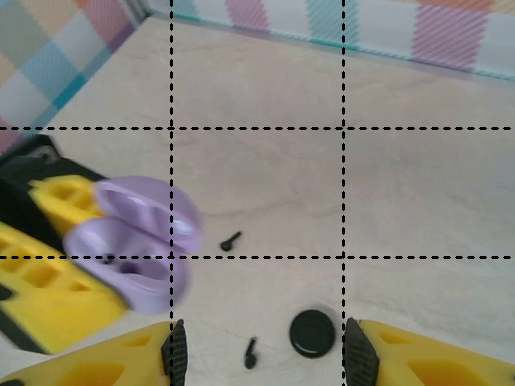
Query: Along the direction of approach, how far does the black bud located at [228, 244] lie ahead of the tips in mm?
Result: 324
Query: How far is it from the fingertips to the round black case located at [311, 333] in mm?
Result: 311
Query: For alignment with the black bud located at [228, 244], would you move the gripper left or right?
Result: left
